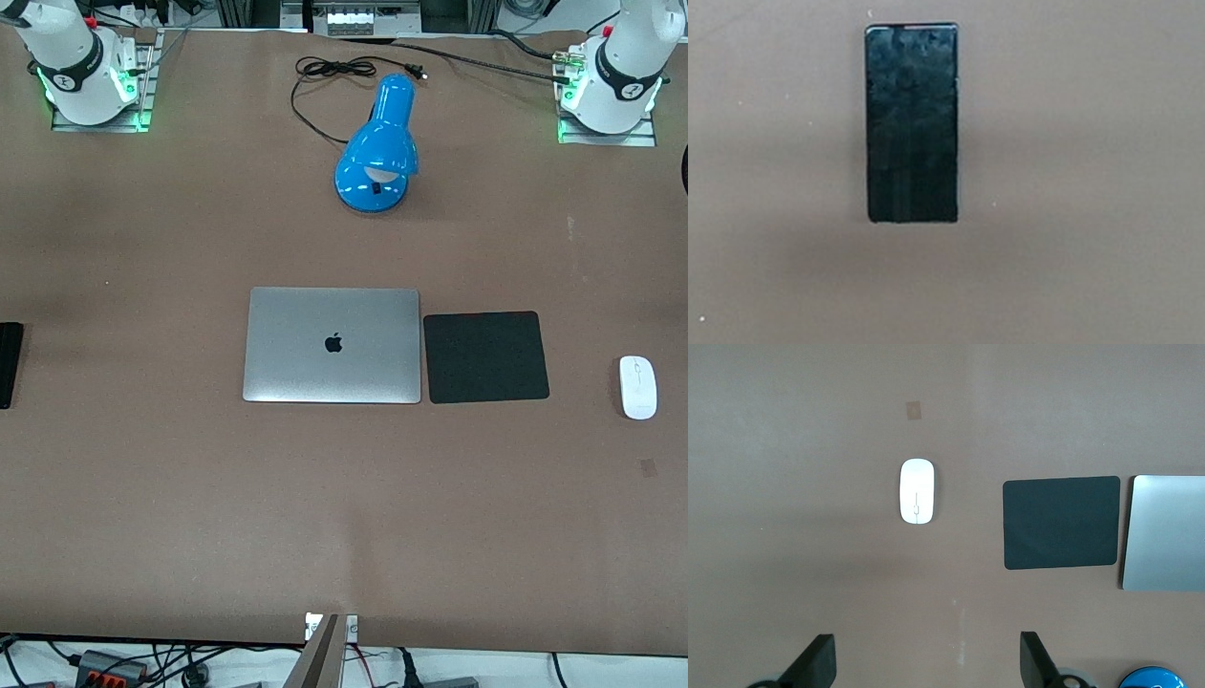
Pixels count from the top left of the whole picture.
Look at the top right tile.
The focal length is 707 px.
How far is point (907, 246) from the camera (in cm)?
56.8
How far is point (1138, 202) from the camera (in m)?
0.56
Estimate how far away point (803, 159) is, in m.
0.56
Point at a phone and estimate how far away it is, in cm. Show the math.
Location: (912, 121)
Edge pixels: (911, 24), (911, 221)
Span in pixels = 221 - 24 = 197 px
Physical span ≈ 15.6 cm
Depth = focal length * physical span / span in pixels = 707 * 15.6 / 197 = 56.0 cm
